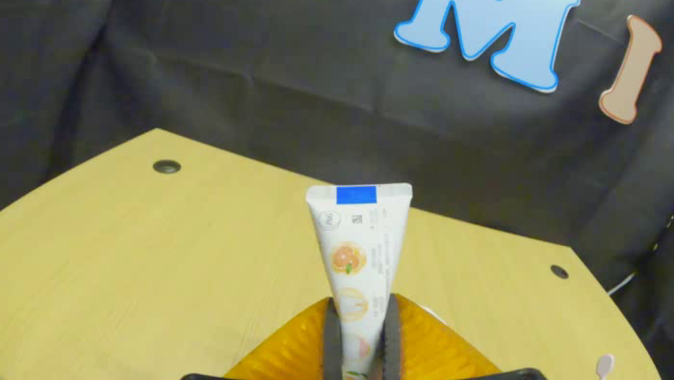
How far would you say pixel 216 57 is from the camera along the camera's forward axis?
24.01 inches

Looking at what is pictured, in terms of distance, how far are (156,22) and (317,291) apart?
0.794m

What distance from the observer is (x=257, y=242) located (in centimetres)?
42.6

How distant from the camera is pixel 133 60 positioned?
2.115ft

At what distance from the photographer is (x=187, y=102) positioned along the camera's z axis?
0.673 m

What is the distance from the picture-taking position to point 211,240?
396 millimetres

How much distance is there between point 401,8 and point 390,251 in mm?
600

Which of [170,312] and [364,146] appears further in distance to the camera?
[364,146]

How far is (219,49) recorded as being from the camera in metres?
0.600

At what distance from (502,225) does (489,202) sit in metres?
0.082

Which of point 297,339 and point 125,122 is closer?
point 297,339

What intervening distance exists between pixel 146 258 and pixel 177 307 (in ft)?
0.292

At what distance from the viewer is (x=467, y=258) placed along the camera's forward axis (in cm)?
52.5

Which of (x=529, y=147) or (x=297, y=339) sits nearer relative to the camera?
(x=297, y=339)

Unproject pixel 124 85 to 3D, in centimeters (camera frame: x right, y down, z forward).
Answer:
(-62.2, -32.5, 68.6)

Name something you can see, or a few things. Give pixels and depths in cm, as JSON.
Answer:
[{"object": "white toothpaste tube", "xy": [359, 251], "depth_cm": 10.2}]

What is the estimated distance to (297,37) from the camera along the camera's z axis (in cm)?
57.0

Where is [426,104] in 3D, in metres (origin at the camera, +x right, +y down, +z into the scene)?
(0.179, -0.196, 0.584)
